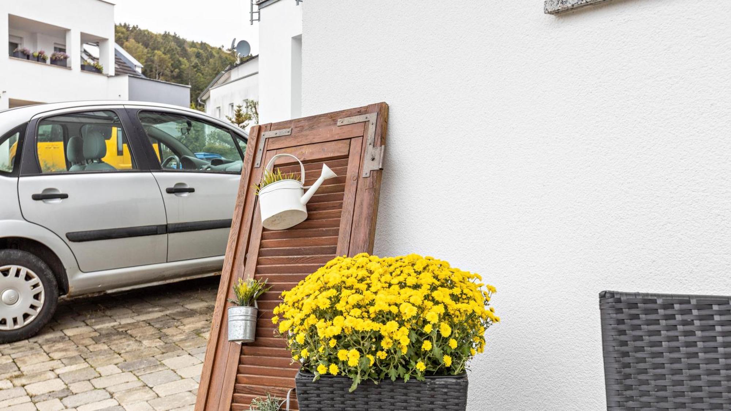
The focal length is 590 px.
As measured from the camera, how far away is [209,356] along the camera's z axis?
296 centimetres

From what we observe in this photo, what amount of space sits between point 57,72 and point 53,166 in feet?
56.1

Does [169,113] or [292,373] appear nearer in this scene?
[292,373]

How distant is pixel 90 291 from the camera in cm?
484

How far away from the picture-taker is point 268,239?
3.08 m

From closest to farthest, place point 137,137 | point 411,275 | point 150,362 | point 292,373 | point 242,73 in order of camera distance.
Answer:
point 411,275 < point 292,373 < point 150,362 < point 137,137 < point 242,73

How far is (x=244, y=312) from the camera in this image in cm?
281

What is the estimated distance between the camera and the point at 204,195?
17.3ft

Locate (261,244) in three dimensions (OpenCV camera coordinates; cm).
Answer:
(-54, 21, 310)

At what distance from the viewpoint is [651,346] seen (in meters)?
1.41

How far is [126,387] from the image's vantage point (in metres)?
3.60

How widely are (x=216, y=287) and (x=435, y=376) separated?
4679mm

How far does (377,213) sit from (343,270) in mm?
742

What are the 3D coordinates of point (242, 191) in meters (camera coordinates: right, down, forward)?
(-0.68, -0.08, 3.29)

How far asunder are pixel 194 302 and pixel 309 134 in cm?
301

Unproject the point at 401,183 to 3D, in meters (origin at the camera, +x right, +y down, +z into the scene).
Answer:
(0.17, -0.10, 2.84)

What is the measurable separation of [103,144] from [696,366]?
4695mm

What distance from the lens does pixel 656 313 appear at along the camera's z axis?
1.41 m

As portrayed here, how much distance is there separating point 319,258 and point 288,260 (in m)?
0.20

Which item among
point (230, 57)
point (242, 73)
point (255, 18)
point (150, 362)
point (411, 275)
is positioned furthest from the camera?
point (230, 57)

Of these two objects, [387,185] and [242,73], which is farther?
[242,73]

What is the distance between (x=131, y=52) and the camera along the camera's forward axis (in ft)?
140

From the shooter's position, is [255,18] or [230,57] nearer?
[255,18]
